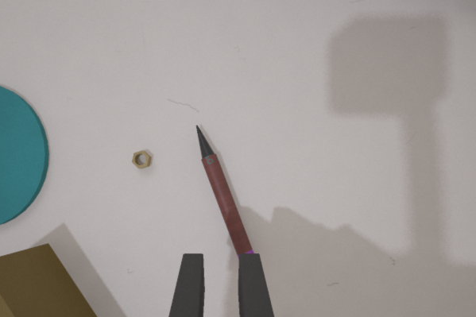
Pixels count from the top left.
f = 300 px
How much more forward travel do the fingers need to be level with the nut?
75mm.

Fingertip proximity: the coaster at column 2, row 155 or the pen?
The pen.

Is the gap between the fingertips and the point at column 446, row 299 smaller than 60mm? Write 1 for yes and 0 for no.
0

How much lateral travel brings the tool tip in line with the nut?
Left by 50mm.

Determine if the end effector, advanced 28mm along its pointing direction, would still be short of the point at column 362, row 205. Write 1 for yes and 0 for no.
1

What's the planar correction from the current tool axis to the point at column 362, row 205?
Right by 81mm; up by 0mm.

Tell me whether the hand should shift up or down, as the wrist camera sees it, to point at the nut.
Up.

